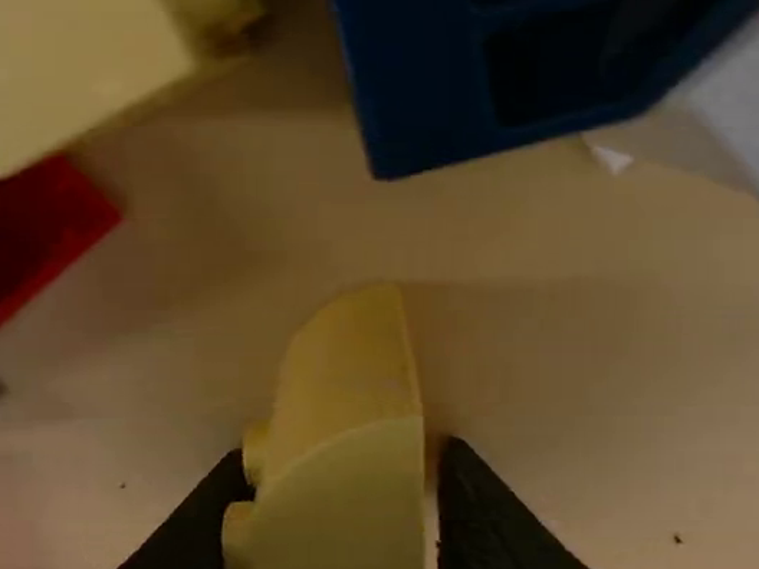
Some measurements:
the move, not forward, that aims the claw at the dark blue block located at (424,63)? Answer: 0.2 in right, then 2.7 in up
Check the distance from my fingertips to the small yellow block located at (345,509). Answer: approximately 1.2 in
